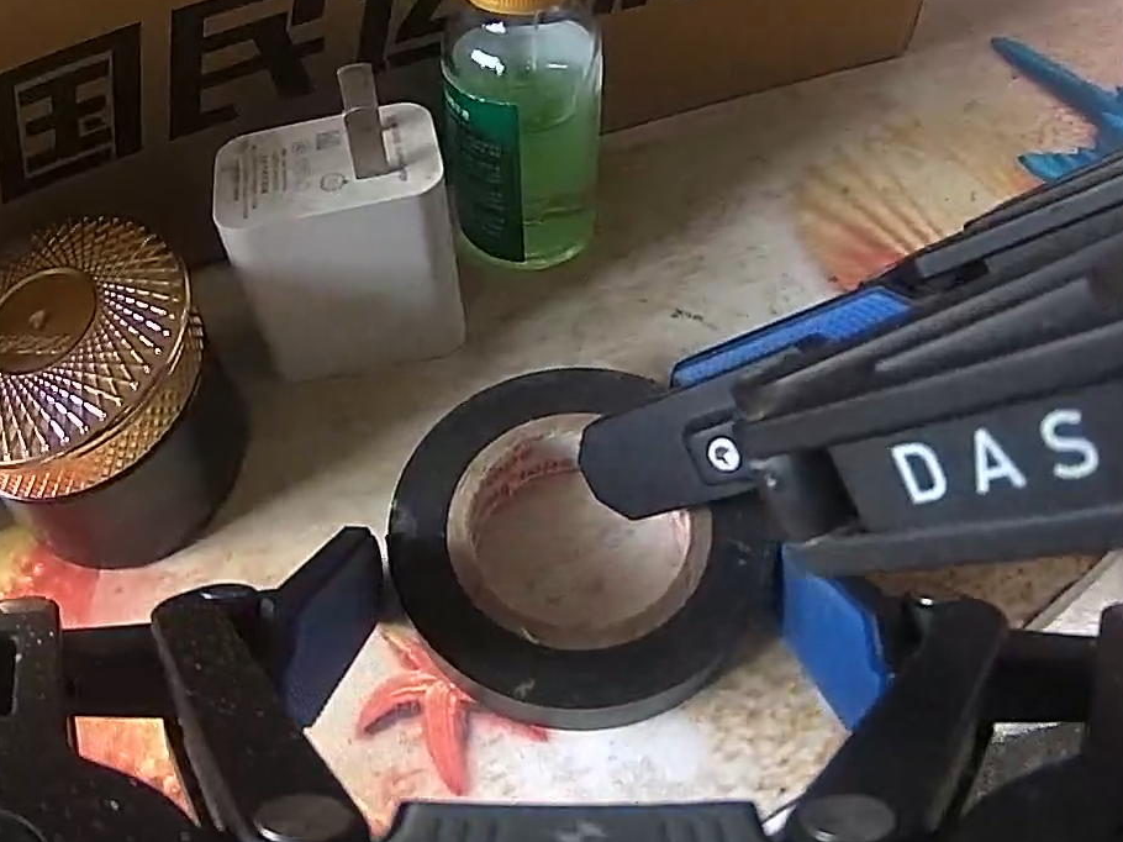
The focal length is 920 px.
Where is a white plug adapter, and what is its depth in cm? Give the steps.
Location: (341, 246)
Opposite edges: (225, 247), (447, 199)
Size in the image = sqrt((447 - 225)^2 + (247 - 199)^2) = 227 px
Real size: about 4.2 cm
Distance from the camera = focal length * real size / size in the image = 920 * 4.2 / 227 = 17.0 cm
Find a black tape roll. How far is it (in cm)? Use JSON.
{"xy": [569, 678], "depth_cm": 14.0}
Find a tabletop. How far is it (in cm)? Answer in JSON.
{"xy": [816, 232], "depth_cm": 22.3}
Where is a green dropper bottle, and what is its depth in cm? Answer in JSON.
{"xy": [525, 109], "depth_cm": 17.7}
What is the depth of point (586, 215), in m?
0.210
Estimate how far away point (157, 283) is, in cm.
15.4
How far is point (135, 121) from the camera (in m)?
0.174
